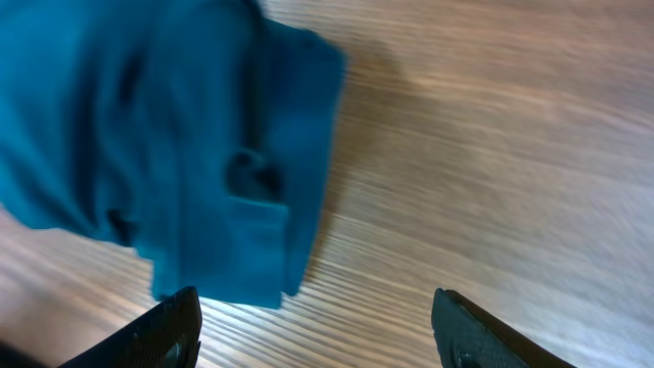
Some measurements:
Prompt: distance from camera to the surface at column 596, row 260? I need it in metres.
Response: 0.177 metres

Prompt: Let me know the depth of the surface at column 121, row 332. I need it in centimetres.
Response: 6.5 centimetres

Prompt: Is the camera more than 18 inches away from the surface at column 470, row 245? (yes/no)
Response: no

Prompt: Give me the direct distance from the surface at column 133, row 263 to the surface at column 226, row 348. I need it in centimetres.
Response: 11.1 centimetres

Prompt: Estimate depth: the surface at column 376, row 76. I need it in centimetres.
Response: 19.7 centimetres

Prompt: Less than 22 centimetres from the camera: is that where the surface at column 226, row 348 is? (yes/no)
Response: no

